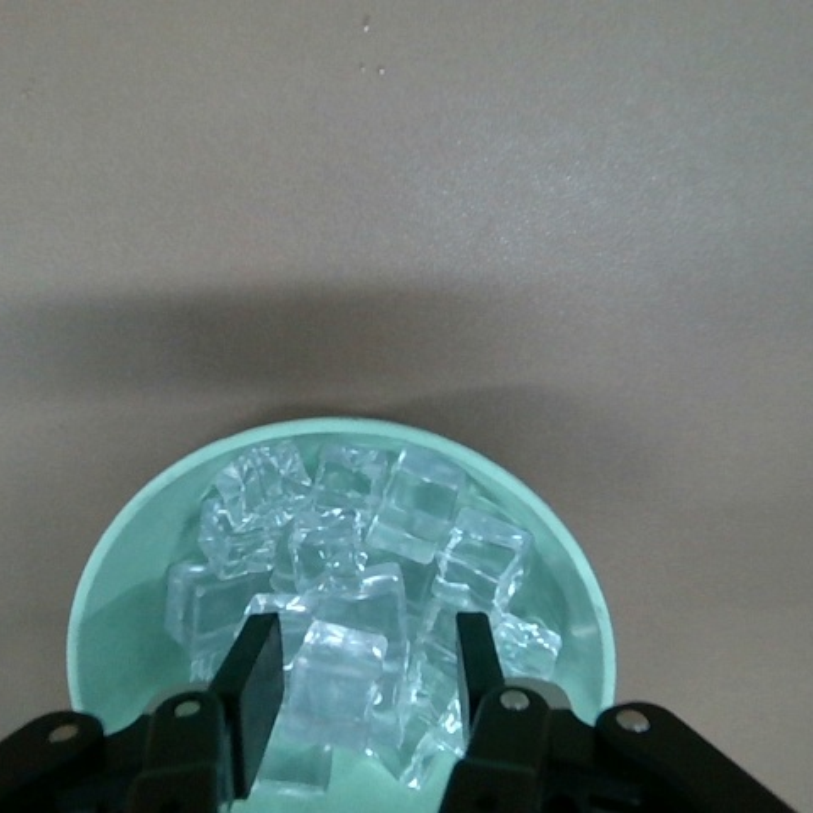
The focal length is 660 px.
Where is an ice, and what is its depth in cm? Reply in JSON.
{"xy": [412, 524], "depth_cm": 18.4}
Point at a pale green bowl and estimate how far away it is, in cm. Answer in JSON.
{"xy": [126, 661], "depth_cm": 17.6}
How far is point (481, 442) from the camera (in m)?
0.203
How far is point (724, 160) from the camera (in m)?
0.186
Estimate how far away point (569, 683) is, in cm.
17.7
